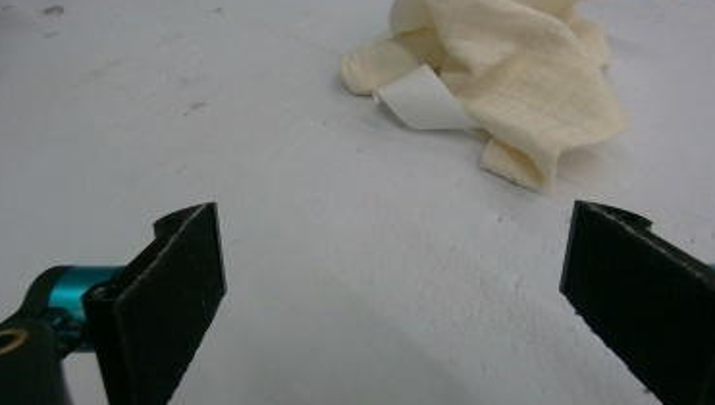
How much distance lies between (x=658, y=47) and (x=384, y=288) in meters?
0.26

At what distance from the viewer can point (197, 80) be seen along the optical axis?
0.28 m

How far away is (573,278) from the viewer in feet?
0.32

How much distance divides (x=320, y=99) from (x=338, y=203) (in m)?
0.09

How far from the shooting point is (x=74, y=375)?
0.467 ft

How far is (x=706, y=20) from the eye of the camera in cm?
30.5

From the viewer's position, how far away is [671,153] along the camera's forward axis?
21.1cm

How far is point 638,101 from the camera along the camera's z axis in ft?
0.80

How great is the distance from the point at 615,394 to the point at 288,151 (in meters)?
0.17

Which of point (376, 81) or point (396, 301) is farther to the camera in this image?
point (376, 81)

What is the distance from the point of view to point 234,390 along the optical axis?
0.455 ft

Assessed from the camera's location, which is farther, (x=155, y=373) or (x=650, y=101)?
(x=650, y=101)

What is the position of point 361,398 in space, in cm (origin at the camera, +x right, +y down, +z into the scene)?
(0.1, 6.4, 13.6)

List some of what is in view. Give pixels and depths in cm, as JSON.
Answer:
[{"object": "pale label", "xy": [423, 101], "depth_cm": 21.8}, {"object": "cloth", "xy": [507, 58], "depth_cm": 22.4}]

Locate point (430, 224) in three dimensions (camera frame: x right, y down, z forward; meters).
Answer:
(0.032, 0.010, 0.185)

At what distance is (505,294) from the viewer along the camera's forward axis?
0.525 feet

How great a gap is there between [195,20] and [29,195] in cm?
20.3

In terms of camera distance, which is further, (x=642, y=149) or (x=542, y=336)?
(x=642, y=149)
